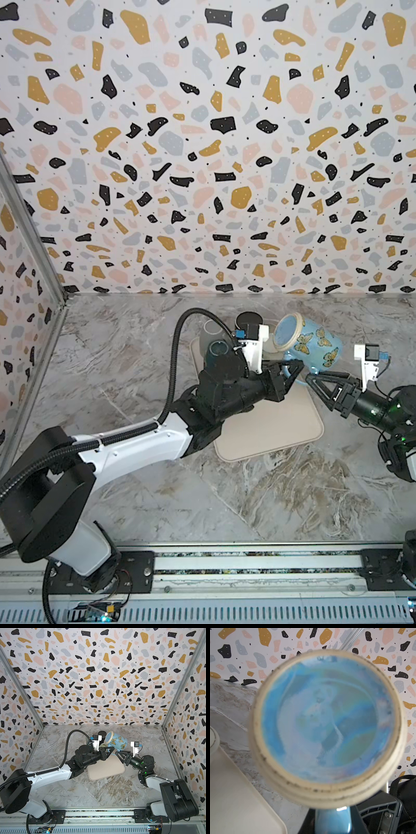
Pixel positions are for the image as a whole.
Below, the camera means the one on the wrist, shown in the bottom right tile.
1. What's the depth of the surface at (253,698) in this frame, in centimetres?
It's about 49 cm away.
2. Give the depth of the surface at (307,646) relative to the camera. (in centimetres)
Maybe 52 cm.
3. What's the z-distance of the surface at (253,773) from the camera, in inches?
Depth: 13 in.
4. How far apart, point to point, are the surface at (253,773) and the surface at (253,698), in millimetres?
Around 277 mm, point to point.
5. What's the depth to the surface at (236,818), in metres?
Close to 0.25 m.
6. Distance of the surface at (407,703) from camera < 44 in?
Yes.
